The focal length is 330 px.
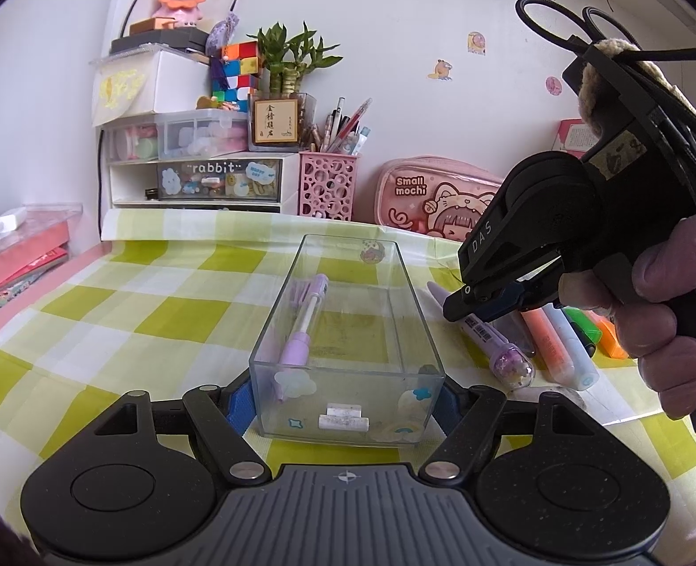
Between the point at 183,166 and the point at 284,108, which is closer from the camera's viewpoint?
the point at 183,166

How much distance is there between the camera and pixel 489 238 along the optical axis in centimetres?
13.6

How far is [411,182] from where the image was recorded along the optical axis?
1.255 ft

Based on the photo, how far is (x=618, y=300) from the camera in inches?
4.35

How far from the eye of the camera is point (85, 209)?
1.455 ft

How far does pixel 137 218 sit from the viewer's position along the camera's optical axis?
0.948 ft

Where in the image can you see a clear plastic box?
(347, 332)

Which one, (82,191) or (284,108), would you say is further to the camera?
(82,191)

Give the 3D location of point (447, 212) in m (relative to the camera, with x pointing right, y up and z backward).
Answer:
(0.123, 0.088, -0.394)

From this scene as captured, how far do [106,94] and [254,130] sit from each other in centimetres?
19.8

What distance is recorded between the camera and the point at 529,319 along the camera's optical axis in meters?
0.23

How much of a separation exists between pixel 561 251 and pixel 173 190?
1.188 ft

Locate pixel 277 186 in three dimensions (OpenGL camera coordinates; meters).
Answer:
(-0.072, 0.099, -0.323)

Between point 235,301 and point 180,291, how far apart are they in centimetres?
5.3

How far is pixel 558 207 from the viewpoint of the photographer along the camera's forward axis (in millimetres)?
106

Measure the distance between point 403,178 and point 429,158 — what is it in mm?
69

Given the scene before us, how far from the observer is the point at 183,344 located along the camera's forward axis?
0.19 m

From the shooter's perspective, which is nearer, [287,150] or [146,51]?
[146,51]
